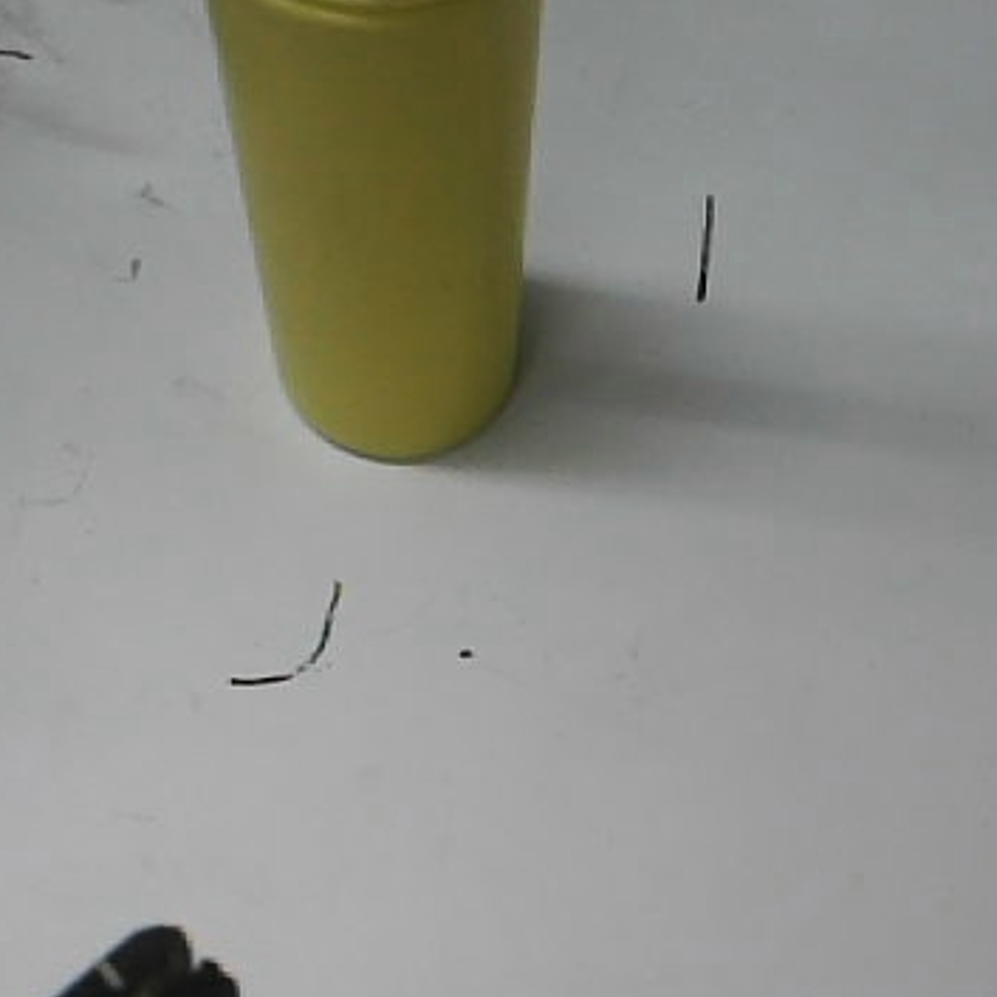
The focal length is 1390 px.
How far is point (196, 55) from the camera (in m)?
0.415
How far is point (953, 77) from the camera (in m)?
0.439
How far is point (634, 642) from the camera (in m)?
0.349
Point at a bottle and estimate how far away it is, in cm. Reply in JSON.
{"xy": [382, 105], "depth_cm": 25.4}
